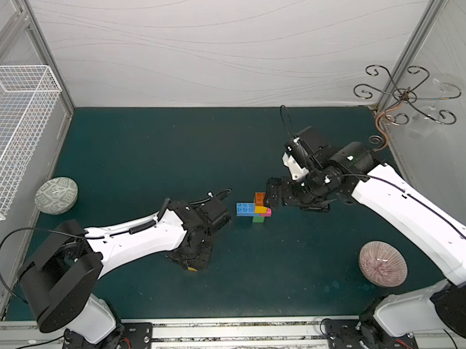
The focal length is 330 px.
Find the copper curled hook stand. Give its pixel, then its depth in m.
(411, 93), 0.829 m
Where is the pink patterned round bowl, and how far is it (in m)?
(381, 263), 0.850 m
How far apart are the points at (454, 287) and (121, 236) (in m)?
0.477
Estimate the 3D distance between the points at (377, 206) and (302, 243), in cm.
43.8
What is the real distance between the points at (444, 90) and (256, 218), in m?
0.584
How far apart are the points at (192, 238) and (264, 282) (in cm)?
33.4
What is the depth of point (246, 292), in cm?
81.8
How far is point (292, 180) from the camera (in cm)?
69.2
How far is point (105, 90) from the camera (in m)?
1.200
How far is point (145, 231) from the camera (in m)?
0.526
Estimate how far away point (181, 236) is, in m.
0.583
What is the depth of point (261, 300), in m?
0.809
